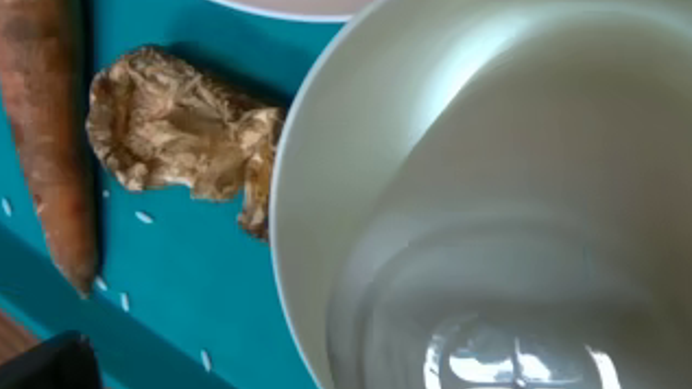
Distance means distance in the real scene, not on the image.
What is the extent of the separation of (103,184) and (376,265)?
163 millimetres

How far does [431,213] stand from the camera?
0.085 metres

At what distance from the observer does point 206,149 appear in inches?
7.32

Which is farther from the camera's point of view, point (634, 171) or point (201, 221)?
point (201, 221)

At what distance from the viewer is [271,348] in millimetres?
223

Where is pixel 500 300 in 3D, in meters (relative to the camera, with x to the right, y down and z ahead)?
(0.017, 0.012, 0.078)

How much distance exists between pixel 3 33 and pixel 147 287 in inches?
3.42

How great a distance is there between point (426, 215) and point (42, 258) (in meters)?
0.200

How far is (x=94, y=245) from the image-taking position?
0.234m

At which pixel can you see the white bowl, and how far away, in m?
[621, 204], 0.079 m

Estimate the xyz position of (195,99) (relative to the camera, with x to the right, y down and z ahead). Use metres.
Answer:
(-0.038, -0.025, 0.188)

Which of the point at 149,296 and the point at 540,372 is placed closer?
the point at 540,372

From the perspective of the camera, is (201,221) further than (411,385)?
Yes

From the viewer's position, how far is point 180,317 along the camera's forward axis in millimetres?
235

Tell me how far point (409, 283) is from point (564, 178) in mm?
22

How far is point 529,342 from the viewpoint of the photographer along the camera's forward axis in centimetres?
7.7

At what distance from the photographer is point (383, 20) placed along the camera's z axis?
0.123 m

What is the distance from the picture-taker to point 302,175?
0.138 meters
